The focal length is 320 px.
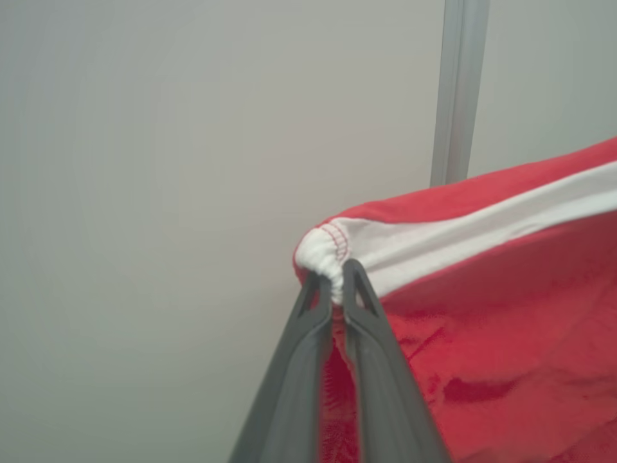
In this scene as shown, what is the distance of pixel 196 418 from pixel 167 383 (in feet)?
0.226

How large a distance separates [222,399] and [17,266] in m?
0.249

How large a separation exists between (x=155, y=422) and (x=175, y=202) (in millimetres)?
255

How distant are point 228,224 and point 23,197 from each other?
15.6 cm

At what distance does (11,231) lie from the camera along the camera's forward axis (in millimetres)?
259

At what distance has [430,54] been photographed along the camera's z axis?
347mm

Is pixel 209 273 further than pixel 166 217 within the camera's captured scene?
Yes

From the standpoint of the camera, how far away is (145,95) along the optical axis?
267 mm

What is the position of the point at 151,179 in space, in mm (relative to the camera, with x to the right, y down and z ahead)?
(-134, -44, 287)

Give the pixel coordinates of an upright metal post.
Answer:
(459, 89)

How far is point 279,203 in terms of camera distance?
1.119 ft

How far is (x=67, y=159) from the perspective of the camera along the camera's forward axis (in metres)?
0.260

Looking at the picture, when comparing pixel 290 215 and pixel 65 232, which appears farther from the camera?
pixel 290 215

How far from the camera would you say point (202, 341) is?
354 millimetres

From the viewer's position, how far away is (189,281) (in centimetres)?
32.8

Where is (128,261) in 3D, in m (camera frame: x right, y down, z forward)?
(-0.162, 0.028, 0.300)

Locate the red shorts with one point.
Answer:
(542, 289)

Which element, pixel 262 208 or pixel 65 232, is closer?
pixel 65 232

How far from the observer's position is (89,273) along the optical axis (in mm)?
290

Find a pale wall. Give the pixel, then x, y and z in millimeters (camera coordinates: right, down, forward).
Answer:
(157, 193), at (-132, -33, 292)
